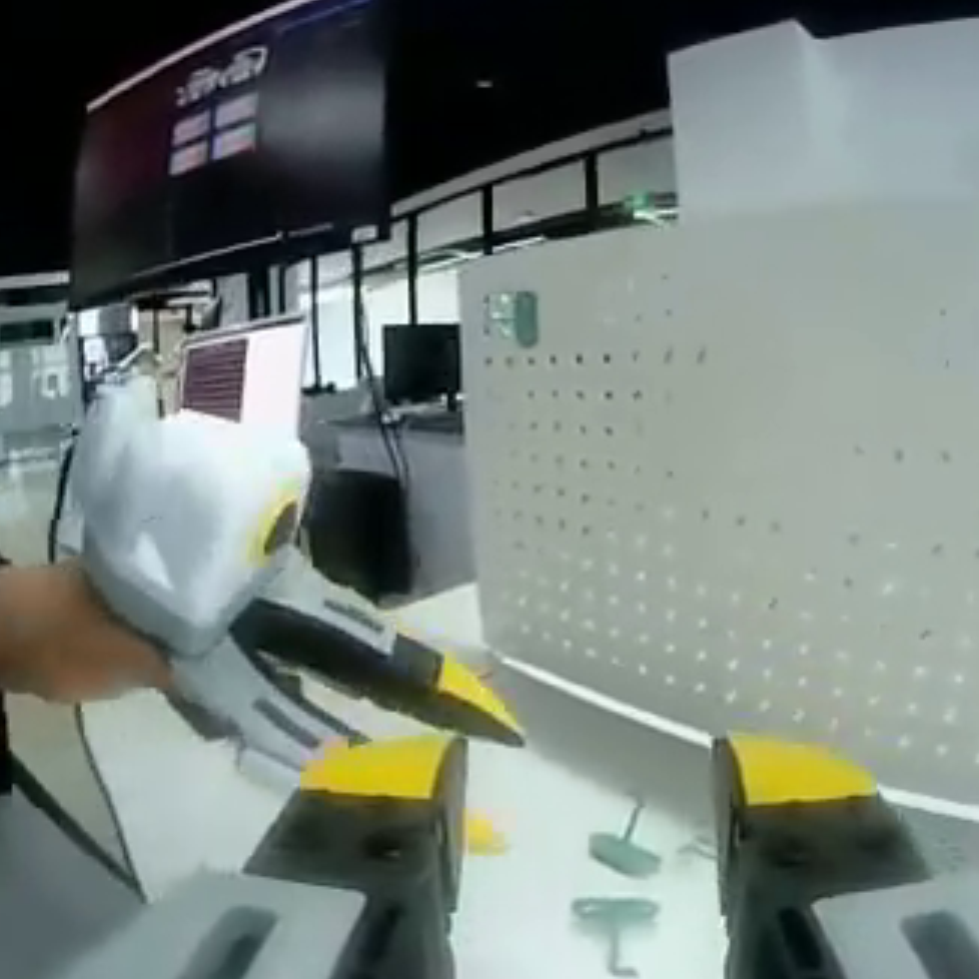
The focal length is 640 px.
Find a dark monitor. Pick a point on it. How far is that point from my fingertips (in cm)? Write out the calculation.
Where the fingertips would meet: pixel (630, 700), depth: about 12.8 cm
Dark monitor: pixel (415, 349), depth: about 300.3 cm
Forward = object depth - fingertip depth = 300.3 - 12.8 = 287.5 cm
Right of the fingertips: about -79.8 cm
Down from the fingertips: about -49.8 cm
Distance = sqrt(forward^2 + right^2 + down^2) = sqrt(287.5^2 + (-79.8)^2 + (-49.8)^2) = 302.5 cm
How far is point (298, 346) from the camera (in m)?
0.741
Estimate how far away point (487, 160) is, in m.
4.315
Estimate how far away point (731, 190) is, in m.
2.749
